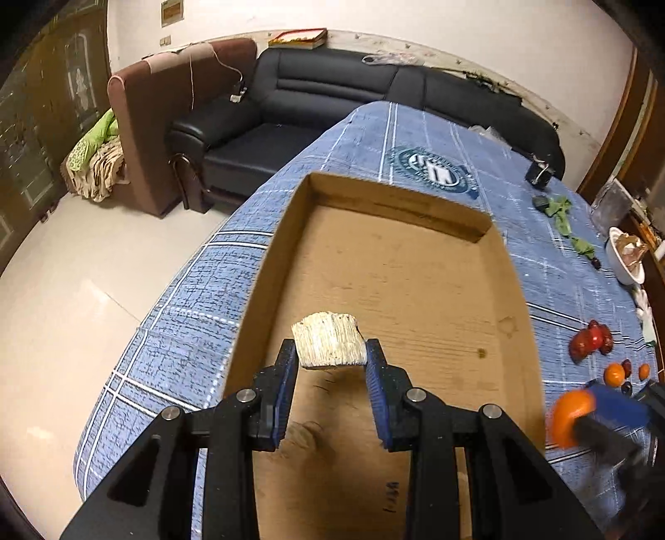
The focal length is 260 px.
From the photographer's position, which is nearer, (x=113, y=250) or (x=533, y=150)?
(x=533, y=150)

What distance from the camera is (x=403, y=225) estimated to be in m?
0.252

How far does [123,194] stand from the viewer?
1172 mm

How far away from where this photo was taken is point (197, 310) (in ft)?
0.550

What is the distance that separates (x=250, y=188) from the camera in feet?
3.394

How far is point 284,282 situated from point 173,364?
0.104m

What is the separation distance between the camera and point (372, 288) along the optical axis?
0.663 feet

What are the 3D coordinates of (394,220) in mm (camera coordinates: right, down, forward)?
(65, -61, 255)

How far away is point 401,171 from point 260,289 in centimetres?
27.2

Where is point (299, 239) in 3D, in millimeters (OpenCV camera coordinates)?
(-28, -35, 222)

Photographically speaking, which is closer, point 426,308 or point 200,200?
point 426,308

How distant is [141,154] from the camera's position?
89.6 cm

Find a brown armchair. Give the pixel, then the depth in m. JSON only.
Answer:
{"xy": [166, 124], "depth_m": 0.920}

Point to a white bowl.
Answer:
[625,258]

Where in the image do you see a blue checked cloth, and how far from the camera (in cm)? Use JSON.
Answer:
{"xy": [175, 316], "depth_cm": 16.4}

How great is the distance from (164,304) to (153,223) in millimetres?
1465

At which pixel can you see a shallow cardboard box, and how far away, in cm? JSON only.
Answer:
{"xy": [416, 266], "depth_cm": 22.2}

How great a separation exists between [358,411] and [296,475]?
5.7 centimetres

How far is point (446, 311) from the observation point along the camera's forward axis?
0.649 ft

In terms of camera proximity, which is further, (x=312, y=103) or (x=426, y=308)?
(x=312, y=103)

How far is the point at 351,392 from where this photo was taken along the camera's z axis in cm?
15.2

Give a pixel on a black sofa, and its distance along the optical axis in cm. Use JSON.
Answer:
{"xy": [332, 107], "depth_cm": 108.8}
